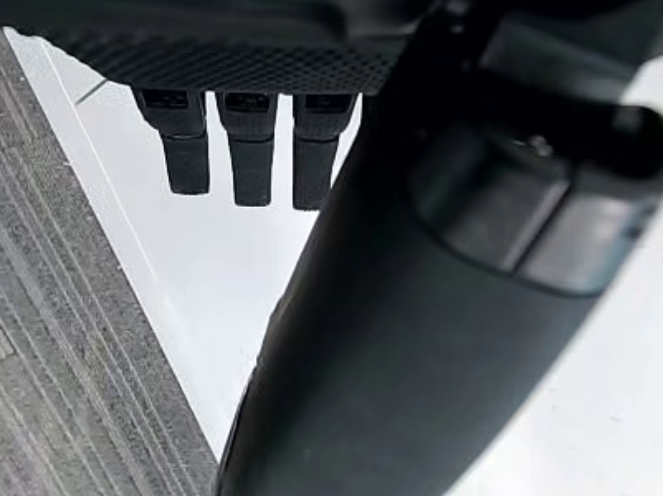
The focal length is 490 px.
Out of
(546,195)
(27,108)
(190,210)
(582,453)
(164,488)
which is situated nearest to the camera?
(546,195)

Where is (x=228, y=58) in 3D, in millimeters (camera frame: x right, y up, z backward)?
(-16, 30, -75)

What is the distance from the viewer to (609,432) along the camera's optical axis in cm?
23.5

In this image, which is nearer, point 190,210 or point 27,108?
point 190,210

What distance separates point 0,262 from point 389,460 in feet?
1.988

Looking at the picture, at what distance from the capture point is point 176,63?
0.076m

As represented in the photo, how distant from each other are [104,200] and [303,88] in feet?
1.764

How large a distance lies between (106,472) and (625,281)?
2.063 feet

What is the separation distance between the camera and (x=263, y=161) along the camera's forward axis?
0.165 m

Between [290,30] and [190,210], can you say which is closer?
[290,30]

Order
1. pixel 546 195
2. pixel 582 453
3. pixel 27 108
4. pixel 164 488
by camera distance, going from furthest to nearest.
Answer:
pixel 164 488, pixel 27 108, pixel 582 453, pixel 546 195

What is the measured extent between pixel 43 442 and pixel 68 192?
297 millimetres

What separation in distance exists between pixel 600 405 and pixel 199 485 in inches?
24.28

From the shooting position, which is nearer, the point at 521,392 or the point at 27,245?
the point at 521,392

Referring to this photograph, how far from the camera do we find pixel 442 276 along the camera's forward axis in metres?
0.040

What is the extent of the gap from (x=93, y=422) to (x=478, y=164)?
0.675 m

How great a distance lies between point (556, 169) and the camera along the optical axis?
37 millimetres

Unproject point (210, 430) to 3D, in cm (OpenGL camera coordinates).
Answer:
(-16.5, -24.9, -67.0)

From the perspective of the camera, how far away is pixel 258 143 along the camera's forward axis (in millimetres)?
153

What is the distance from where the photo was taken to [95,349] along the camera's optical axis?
0.598 meters

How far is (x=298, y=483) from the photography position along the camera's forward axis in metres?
0.057

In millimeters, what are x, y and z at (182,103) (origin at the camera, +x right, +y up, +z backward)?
(-38, 38, -124)

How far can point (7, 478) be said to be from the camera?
534 millimetres
